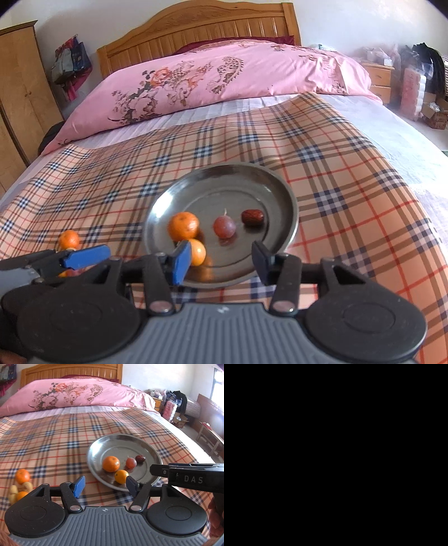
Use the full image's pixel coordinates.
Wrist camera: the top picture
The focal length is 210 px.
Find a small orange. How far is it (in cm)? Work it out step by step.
Position in the image: (197, 252)
Edge pixels: (196, 239), (199, 265)
Apparent span = √((199 − 196)² + (265 − 239)²) = 26 px
Physical span ≈ 3.2 cm
Depth = focal length × physical span / apparent span = 210 × 3.2 / 26 = 25.8 cm
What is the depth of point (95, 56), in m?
1.53
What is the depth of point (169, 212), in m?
0.32
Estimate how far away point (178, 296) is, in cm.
21.5
